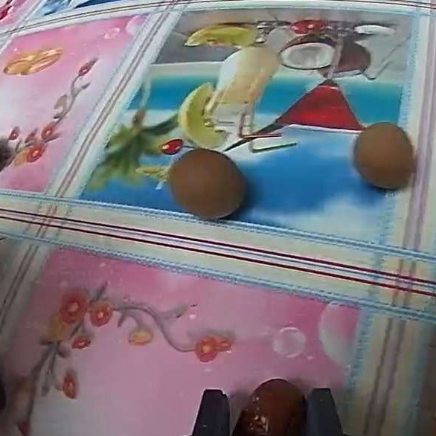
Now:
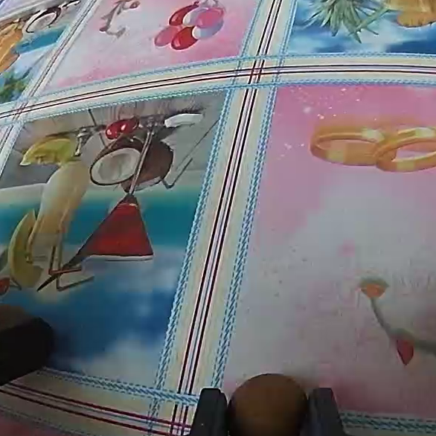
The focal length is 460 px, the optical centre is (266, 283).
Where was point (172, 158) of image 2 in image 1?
[371, 57]
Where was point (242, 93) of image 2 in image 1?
[428, 20]
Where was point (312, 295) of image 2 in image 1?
out of view
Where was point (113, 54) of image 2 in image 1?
out of view
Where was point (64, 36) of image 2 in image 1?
out of view
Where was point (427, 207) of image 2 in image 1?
out of view
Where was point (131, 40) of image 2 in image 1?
out of view
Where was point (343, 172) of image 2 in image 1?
out of view
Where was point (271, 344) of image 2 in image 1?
out of view
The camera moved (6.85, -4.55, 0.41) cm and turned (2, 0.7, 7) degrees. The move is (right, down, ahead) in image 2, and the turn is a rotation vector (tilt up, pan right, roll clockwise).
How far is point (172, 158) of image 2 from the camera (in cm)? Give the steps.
Same point in image 1: (371, 57)
Lens distortion: too large to triangulate
Depth by eye ~ 17.8 cm
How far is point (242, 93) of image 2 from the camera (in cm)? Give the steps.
Same point in image 1: (428, 20)
Lens distortion: too large to triangulate
Depth by eye ~ 18.4 cm
